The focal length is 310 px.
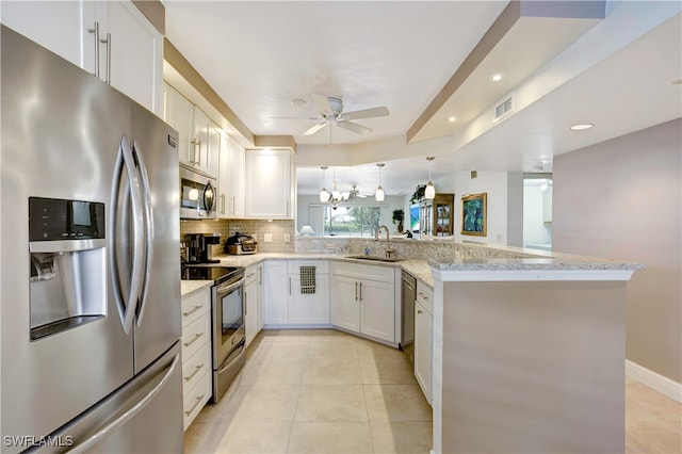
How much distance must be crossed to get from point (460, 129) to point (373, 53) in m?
1.58

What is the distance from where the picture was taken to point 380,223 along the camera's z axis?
1143cm

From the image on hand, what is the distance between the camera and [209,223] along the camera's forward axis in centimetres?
365

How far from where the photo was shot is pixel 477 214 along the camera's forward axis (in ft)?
17.6

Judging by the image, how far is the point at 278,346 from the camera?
3.33 metres

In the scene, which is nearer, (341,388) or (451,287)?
(451,287)

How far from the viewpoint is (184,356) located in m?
1.81

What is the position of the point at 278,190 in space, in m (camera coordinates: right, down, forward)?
(-0.82, -0.48, 4.02)

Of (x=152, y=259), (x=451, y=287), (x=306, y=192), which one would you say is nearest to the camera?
(x=152, y=259)

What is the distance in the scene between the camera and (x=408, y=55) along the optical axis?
208 cm

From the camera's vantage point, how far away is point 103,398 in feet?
3.26

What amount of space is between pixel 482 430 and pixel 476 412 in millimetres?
91

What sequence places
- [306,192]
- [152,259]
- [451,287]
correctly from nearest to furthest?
[152,259] → [451,287] → [306,192]

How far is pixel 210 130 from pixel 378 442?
288cm

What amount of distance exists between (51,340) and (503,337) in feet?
6.09

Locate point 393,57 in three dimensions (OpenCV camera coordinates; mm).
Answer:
(363, -1170, 2102)

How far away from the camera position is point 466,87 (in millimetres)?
2236

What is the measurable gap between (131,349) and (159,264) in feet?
1.12

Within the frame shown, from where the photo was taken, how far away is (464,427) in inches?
63.9

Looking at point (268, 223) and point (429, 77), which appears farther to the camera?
point (268, 223)

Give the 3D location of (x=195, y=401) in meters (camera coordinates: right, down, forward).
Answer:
(-0.94, 1.12, 1.96)

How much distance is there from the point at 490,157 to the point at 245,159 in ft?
10.1

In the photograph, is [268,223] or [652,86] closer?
[652,86]
